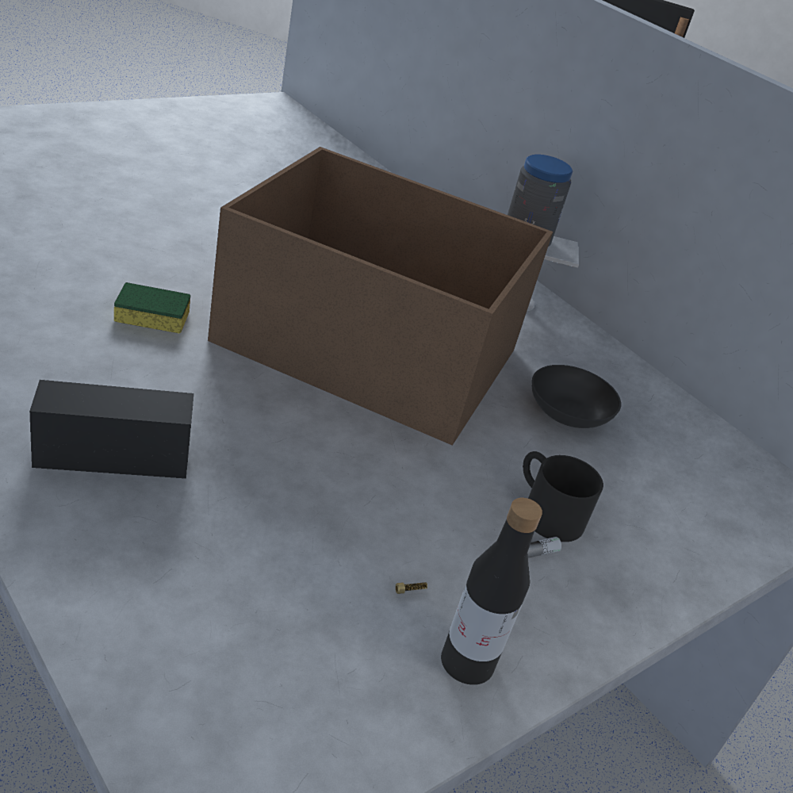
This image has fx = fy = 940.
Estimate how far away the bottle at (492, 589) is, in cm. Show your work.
Actual size ≈ 5.8 cm
Edge pixels: (467, 580), (522, 600)
Apparent size = √((522 - 467)² + (600 - 580)²) = 59 px
Depth = focal length · actual size / apparent size = 940 · 5.8 / 59 = 92.4 cm
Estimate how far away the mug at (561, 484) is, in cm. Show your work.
Actual size ≈ 10.8 cm
Edge pixels: (554, 536), (565, 455)
Apparent size = √((565 - 554)² + (536 - 455)²) = 82 px
Depth = focal length · actual size / apparent size = 940 · 10.8 / 82 = 123.8 cm
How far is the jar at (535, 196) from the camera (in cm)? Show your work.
Actual size ≈ 8.3 cm
Edge pixels: (514, 189), (563, 205)
Apparent size = √((563 - 514)² + (205 - 189)²) = 52 px
Depth = focal length · actual size / apparent size = 940 · 8.3 / 52 = 150.0 cm
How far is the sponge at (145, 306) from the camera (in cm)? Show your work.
Actual size ≈ 10.6 cm
Edge pixels: (115, 301), (188, 314)
Apparent size = √((188 - 115)² + (314 - 301)²) = 74 px
Depth = focal length · actual size / apparent size = 940 · 10.6 / 74 = 134.6 cm
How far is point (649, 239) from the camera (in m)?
1.54
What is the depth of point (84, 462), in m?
1.12
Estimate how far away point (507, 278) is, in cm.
148.4
